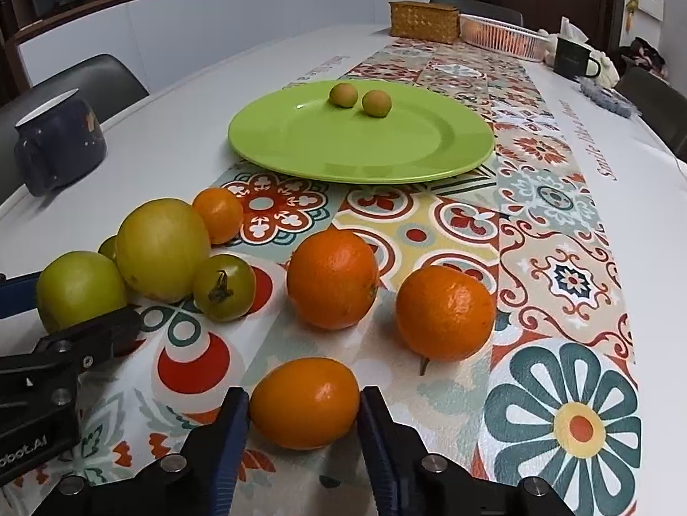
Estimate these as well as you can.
Query: In this photo, which edge of the dark blue mug faces toward the orange at (305, 404): right or left?
Result: right
Query: Would the right arm have the shorter reach to the dark blue mug, if arms stood at the photo's left and right edges?
Result: no
Query: Suppose the lens is sharp at the distance of the dark blue mug. Is the orange at (305, 404) blurry from being behind the focus or in front of the focus?
Result: in front of the focus
Query: If the rule is 'grab the orange at (305, 404) unless it is closer to the camera than the dark blue mug', should the orange at (305, 404) be grabbed?
Result: no
